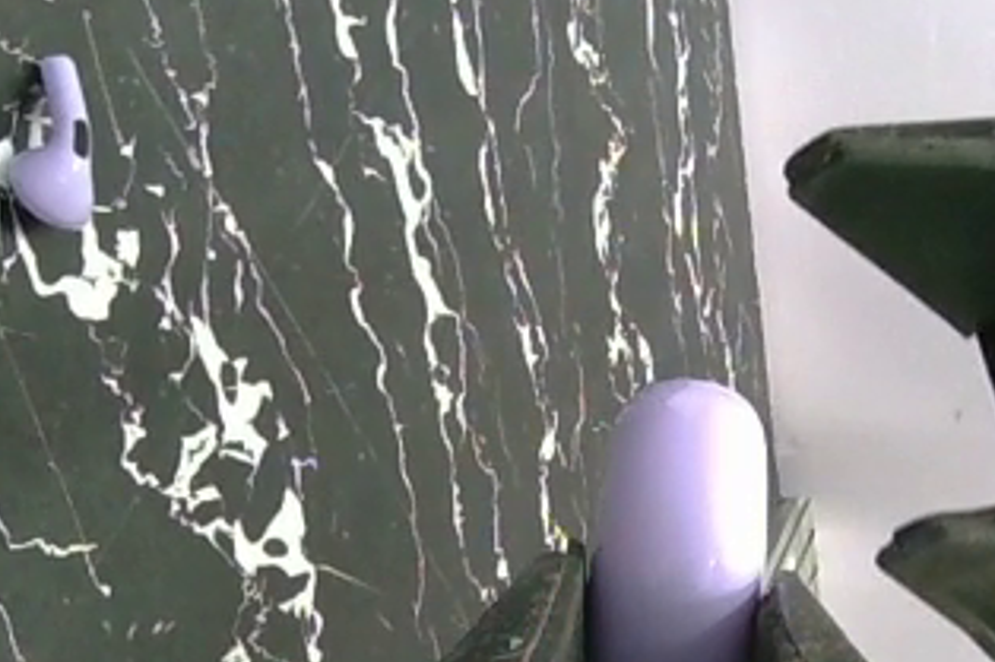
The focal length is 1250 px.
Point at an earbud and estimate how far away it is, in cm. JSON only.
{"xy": [52, 185], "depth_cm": 22.1}
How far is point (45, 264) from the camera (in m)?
0.232
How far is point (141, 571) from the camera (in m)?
0.256
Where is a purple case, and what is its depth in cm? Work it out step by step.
Pixel: (679, 517)
Opposite edges: (592, 567), (765, 583)
Apparent span = sqrt((765 - 592)^2 + (583 - 567)^2) = 174 px
Physical span ≈ 2.0 cm
Depth = focal length * physical span / apparent span = 1250 * 2.0 / 174 = 14.4 cm
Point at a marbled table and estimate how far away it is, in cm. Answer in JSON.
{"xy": [331, 362], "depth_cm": 32.4}
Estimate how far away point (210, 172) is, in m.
0.278
